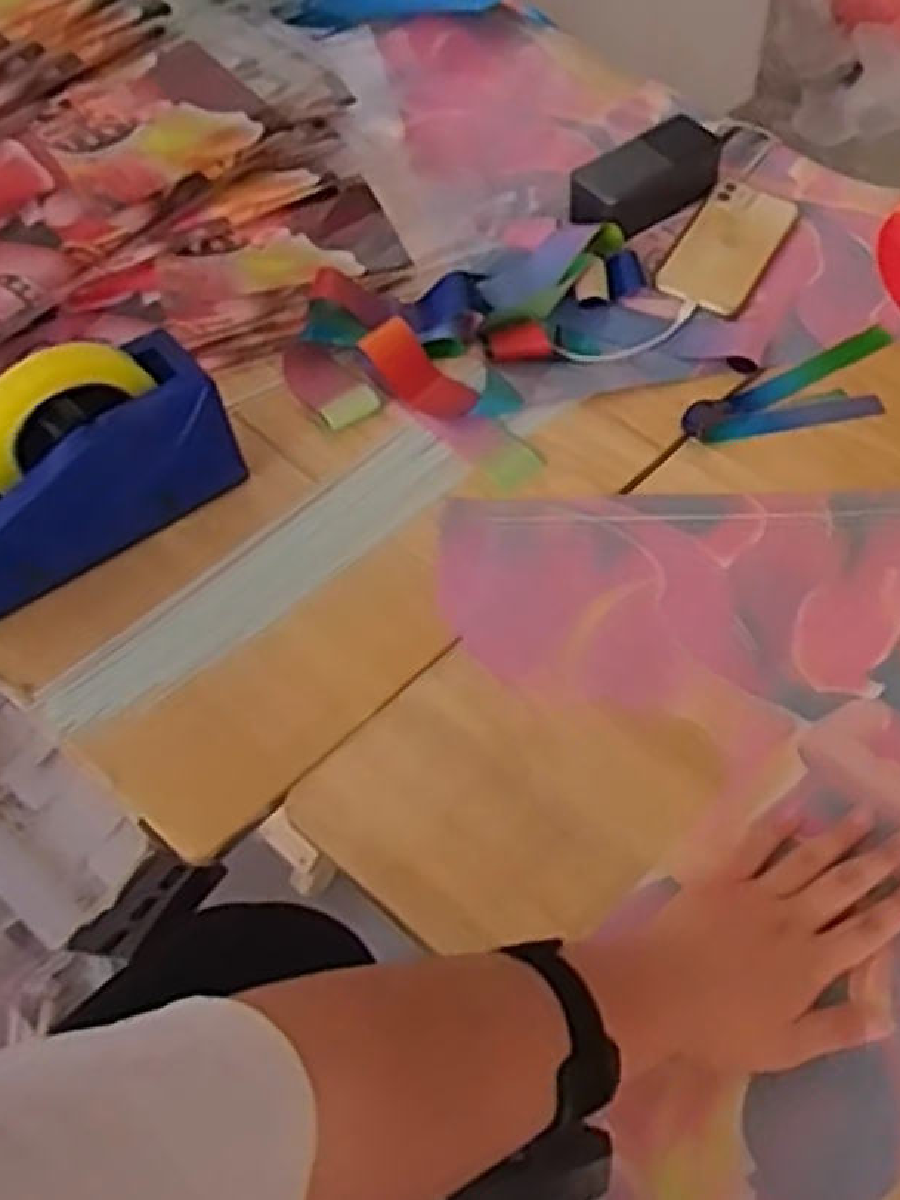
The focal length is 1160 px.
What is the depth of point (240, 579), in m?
0.76
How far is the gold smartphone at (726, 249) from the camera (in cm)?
97.1
